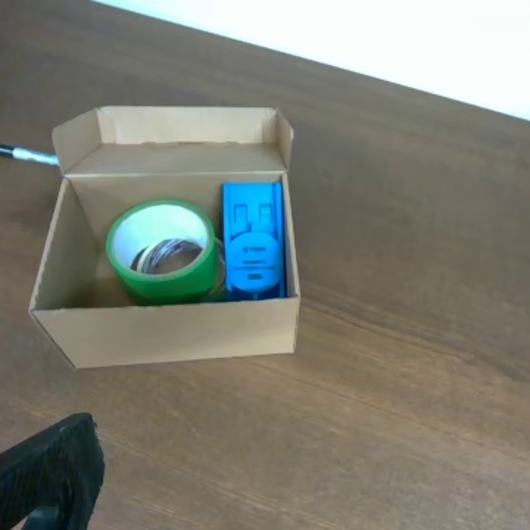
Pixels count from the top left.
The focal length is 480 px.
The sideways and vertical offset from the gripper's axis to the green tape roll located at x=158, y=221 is 163 millimeters to the left and 76 millimeters down.
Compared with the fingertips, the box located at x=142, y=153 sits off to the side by 183 millimeters to the left.
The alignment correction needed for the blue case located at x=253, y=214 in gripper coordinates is 74 millimeters to the left and 68 millimeters down.
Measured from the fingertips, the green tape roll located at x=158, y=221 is 387 millimeters away.
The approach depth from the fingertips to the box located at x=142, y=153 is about 379 millimeters.
